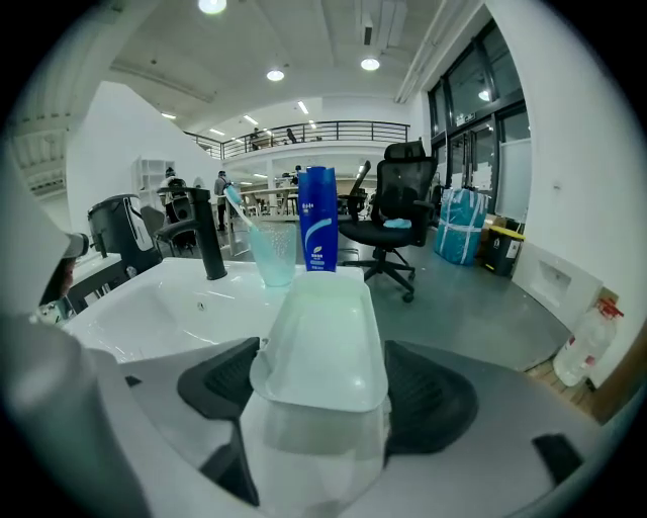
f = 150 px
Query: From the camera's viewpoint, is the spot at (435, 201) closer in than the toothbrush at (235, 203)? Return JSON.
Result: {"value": false}
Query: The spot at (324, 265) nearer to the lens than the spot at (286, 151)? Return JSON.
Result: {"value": true}
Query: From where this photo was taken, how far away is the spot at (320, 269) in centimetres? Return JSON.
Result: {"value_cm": 22.8}
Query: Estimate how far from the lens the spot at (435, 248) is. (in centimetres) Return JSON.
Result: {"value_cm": 190.3}
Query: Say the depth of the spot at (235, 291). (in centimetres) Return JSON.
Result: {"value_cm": 24.5}
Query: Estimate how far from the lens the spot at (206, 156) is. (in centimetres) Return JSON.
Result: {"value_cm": 306.4}
